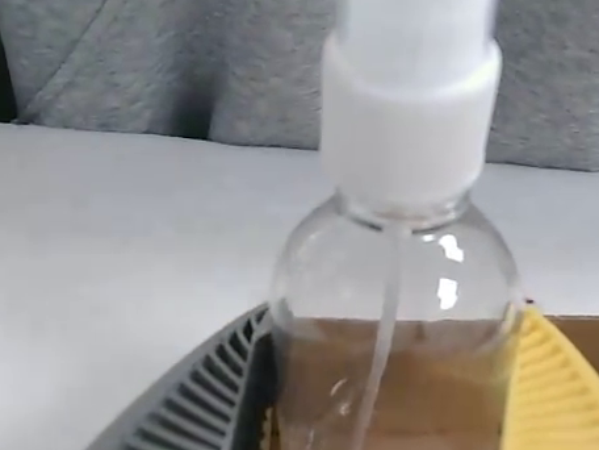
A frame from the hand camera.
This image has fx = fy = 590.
The point at (196, 204) lies at roughly 30.9 cm from the camera.
Measured from the camera, the point at (96, 154) is 34.0 cm away.
The depth of the point at (519, 70) is 31.8 cm.
Along the camera's viewing axis, the point at (361, 61) is 8.3 cm out.
In camera coordinates, the point at (423, 303) has a depth of 9.5 cm.
